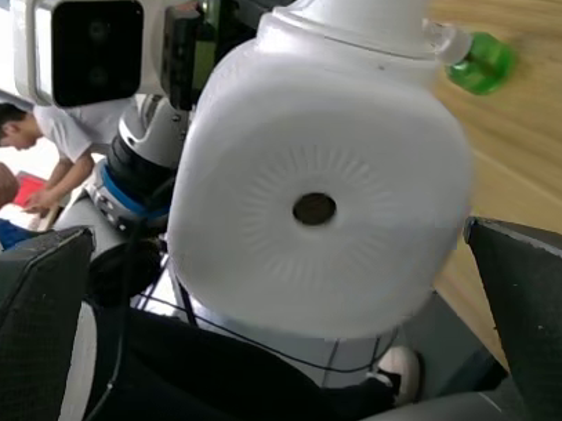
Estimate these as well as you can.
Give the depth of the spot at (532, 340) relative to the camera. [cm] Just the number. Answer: 8.3
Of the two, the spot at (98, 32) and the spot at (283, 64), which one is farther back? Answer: spot at (98, 32)
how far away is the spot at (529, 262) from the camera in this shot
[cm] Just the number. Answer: 8.5
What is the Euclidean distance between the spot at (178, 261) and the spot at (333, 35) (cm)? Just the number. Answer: 5.1
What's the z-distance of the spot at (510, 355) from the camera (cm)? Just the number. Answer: 9.0
